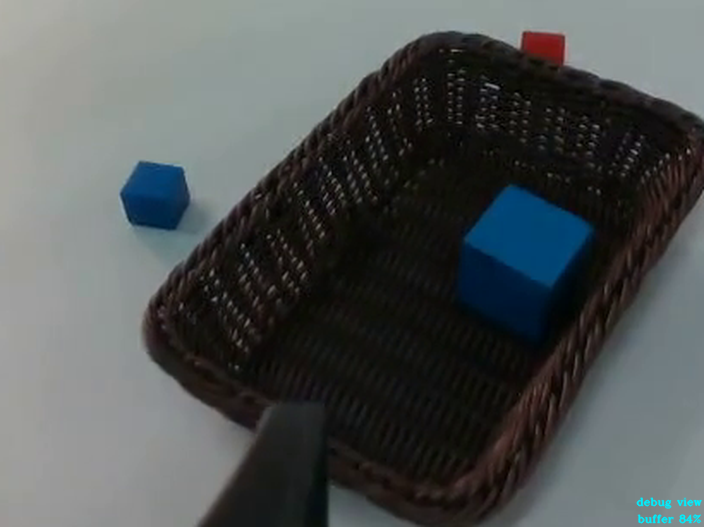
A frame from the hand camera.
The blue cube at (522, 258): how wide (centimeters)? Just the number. 5.4
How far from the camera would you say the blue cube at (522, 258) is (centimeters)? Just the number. 50.8
